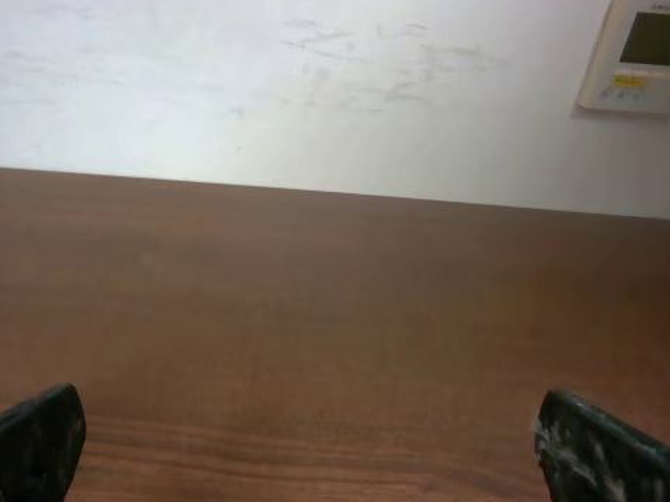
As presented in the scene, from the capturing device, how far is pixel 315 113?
0.581 meters

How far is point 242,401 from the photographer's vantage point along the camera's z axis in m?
0.309

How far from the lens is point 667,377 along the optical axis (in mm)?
381

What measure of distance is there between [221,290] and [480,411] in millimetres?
236

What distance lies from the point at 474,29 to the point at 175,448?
527mm

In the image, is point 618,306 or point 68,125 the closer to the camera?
point 618,306

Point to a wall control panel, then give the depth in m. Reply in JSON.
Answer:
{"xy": [667, 53], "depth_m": 0.550}

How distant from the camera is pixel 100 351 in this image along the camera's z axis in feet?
1.093

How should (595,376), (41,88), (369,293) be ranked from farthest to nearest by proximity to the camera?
1. (41,88)
2. (369,293)
3. (595,376)

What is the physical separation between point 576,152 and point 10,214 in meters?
0.696

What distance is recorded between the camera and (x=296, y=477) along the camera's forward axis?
26.7 cm

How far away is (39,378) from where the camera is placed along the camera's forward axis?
0.305 metres

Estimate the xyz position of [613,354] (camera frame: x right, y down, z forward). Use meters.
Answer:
(0.234, 0.087, 0.398)

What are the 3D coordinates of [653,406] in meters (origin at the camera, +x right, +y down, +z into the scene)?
(0.235, 0.115, 0.352)

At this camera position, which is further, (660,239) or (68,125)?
(660,239)

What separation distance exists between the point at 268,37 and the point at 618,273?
1.567 feet

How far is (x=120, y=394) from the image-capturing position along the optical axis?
0.990ft

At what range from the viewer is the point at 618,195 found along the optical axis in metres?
0.651
